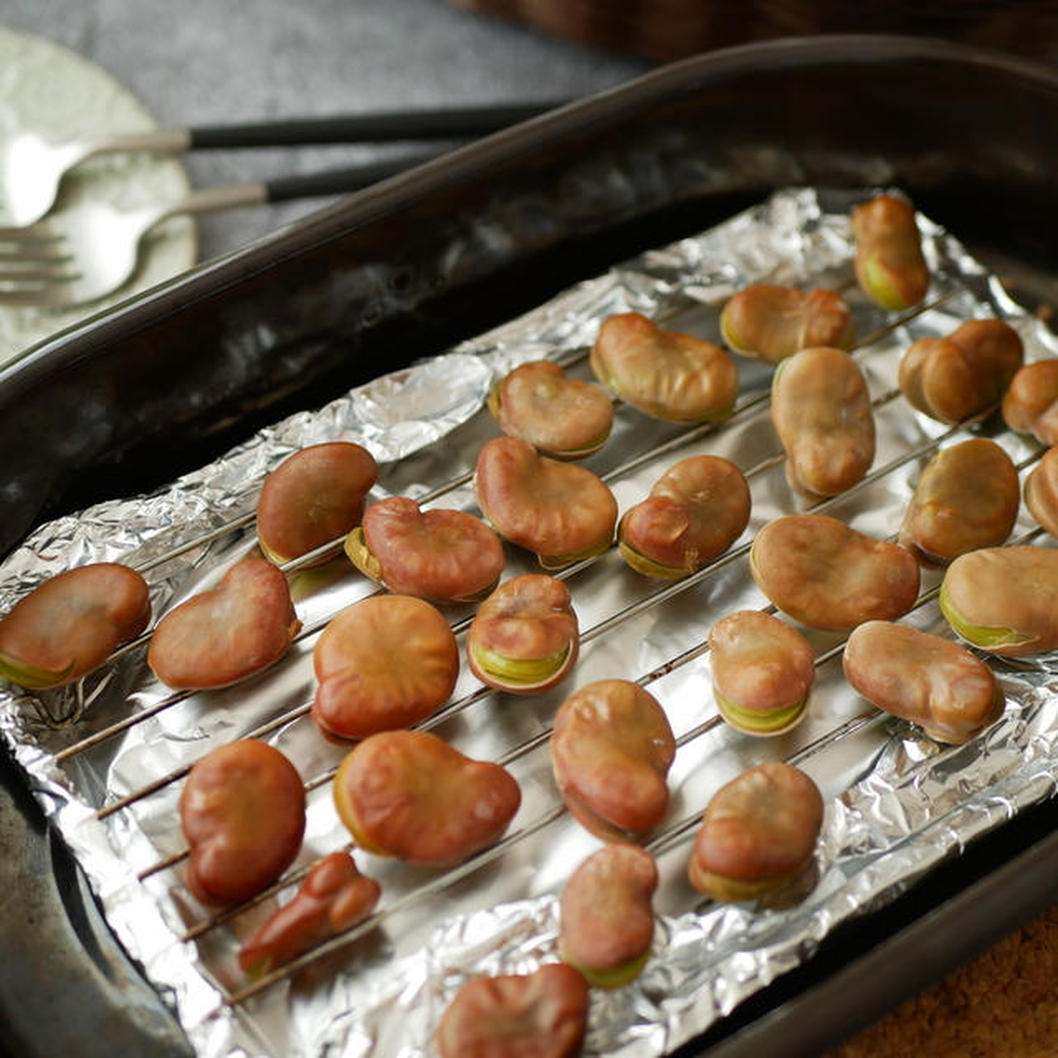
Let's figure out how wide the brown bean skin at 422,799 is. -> roughly 19 millimetres
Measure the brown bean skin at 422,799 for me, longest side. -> roughly 27 millimetres
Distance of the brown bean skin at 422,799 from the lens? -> roughly 299 millimetres
